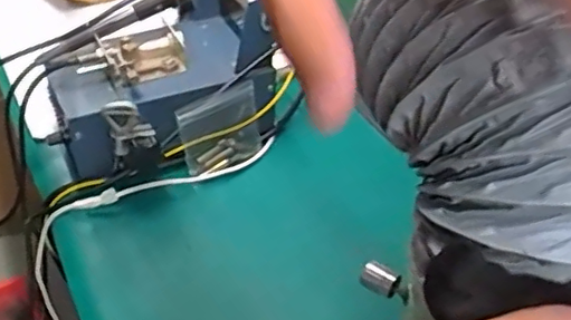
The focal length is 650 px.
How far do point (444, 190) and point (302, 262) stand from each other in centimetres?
28.0

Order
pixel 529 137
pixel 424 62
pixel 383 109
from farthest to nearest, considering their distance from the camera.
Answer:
pixel 383 109 → pixel 424 62 → pixel 529 137

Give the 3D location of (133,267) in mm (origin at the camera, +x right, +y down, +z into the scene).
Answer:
(-115, 81, 487)

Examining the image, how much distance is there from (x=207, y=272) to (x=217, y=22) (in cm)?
24.5

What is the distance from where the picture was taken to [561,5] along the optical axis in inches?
8.89

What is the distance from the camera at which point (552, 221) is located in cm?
21.7

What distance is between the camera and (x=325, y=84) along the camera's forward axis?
0.187 meters

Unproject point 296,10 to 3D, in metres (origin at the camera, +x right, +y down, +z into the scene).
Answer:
(0.003, -0.041, 0.182)

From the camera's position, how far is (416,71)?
9.37 inches

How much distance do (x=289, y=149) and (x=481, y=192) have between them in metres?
0.377

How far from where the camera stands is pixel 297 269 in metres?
0.503

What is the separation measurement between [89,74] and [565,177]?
413 millimetres

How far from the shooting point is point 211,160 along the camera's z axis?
21.18 inches

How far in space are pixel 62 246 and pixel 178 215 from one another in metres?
0.093

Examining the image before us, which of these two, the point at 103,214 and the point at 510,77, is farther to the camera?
the point at 103,214

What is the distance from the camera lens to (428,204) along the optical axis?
0.247m

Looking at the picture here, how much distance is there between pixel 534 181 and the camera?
21.4cm

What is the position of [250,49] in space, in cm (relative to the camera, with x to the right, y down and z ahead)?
(-2.9, -9.2, 54.4)

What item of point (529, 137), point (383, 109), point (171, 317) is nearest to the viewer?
point (529, 137)

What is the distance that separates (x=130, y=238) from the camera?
505mm

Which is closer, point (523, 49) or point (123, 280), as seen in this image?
point (523, 49)

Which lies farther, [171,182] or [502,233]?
[171,182]

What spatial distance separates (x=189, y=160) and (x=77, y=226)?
0.103 metres
